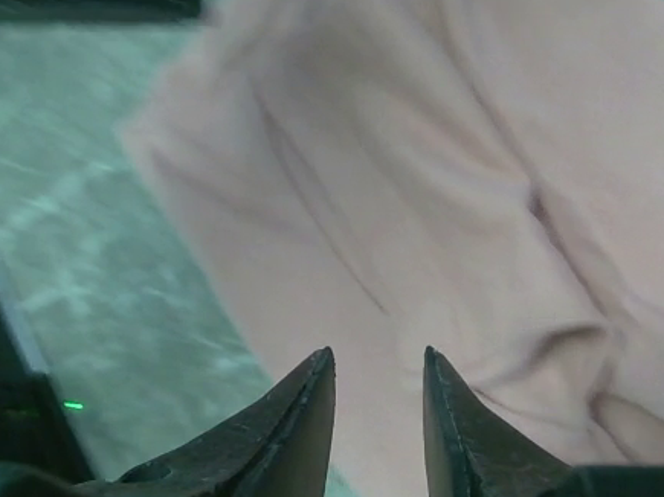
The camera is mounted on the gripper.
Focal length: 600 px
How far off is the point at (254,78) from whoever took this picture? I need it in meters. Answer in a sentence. The estimated depth of the point at (254,78) from the camera is 0.307 m.
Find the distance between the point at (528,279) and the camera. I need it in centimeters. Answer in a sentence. The camera is separated from the point at (528,279) by 22.2 cm.
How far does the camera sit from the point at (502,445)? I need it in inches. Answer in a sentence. The point at (502,445) is at a depth of 3.3 in.
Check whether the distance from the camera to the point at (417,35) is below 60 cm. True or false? true
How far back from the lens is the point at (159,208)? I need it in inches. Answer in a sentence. The point at (159,208) has a depth from the camera of 13.9 in.
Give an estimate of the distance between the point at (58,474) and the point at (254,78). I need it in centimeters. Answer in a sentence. Measured in 3D, the distance from the point at (58,474) to the point at (254,78) is 26.2 cm.
